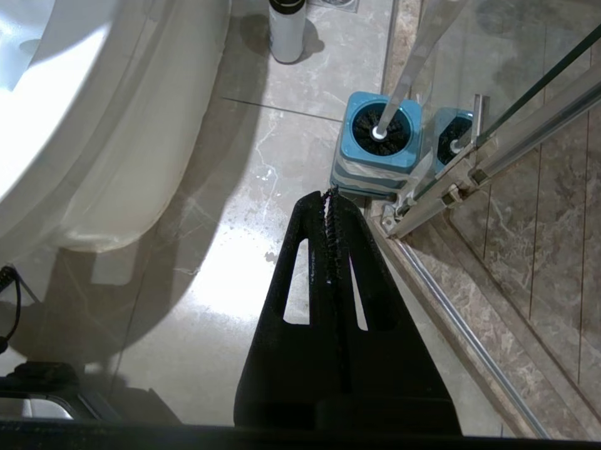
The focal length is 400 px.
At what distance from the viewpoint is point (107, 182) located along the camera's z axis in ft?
1.553

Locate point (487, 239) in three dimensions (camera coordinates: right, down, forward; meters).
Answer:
(0.296, 0.024, 0.660)

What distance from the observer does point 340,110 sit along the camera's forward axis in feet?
2.368

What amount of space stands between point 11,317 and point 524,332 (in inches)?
31.20

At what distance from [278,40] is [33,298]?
57.8 centimetres

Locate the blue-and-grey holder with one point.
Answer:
[377, 154]

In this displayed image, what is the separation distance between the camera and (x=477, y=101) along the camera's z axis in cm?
37.9

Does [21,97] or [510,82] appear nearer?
[21,97]

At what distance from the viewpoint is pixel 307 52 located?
0.741 m

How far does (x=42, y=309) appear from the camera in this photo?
2.015 feet

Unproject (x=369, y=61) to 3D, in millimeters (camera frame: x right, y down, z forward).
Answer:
(124, -301, 753)

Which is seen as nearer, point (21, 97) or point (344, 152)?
point (21, 97)

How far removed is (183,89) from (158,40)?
245 mm

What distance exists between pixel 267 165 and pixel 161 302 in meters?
0.282

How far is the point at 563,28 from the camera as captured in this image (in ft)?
0.877

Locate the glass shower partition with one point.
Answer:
[539,125]

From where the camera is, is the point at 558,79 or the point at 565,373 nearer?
the point at 558,79

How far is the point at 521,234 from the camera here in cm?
66.7

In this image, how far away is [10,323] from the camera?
606 millimetres
